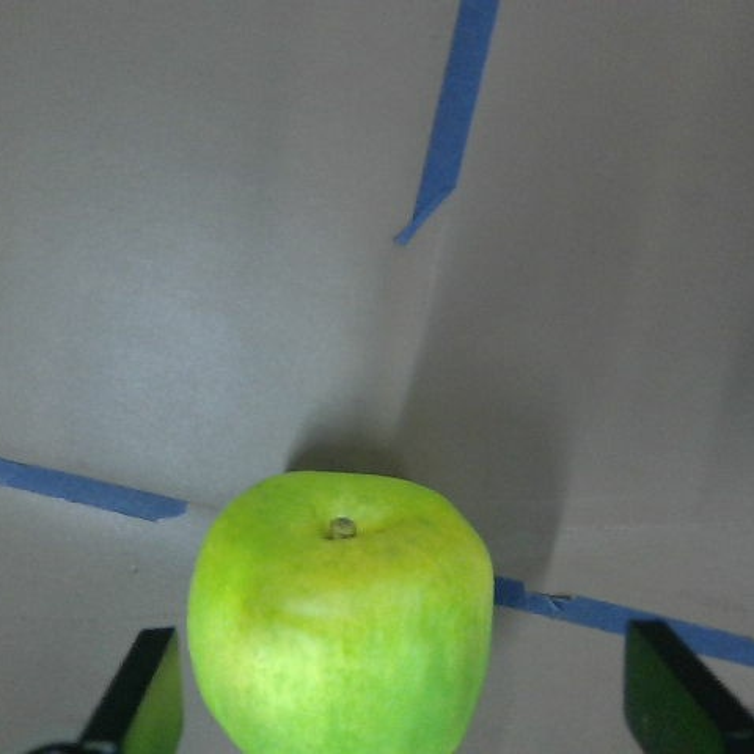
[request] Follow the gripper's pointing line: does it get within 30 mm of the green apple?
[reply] yes
